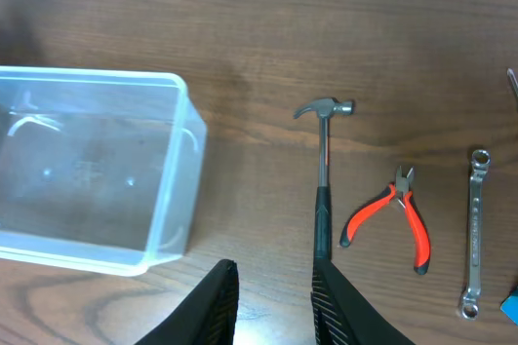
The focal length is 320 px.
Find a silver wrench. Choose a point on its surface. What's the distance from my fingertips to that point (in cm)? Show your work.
Where the fingertips would meet: pixel (268, 284), depth ≈ 9.5 cm
Silver wrench: pixel (481, 159), depth ≈ 32.8 cm
Forward = object depth - fingertip depth = 32.8 - 9.5 = 23.3 cm
Right of the fingertips ≈ 22.2 cm
Down from the fingertips ≈ -4.4 cm
Total distance = √(forward² + right² + down²) = √(23.3² + 22.2² + (-4.4)²) = 32.5 cm
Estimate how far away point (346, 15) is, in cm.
40.0
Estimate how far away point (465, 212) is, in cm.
32.0
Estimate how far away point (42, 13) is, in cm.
48.1
